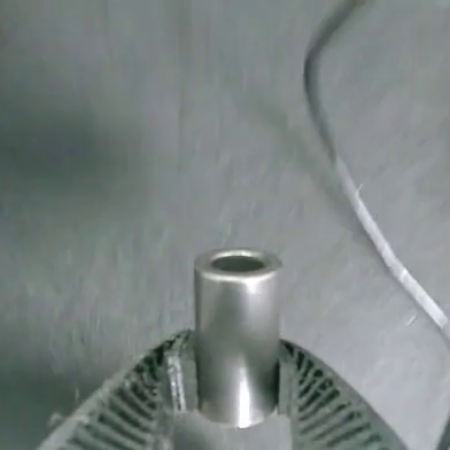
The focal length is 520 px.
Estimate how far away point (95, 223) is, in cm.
20.9
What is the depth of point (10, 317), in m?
0.21
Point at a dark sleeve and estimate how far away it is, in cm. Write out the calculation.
Location: (239, 309)
Edge pixels: (233, 426), (238, 249)
Apparent size = sqrt((238 - 233)**2 + (426 - 249)**2) = 177 px
Real size ~ 4.1 cm
Distance = focal length * real size / apparent size = 520 * 4.1 / 177 = 12.0 cm
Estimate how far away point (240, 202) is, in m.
0.21
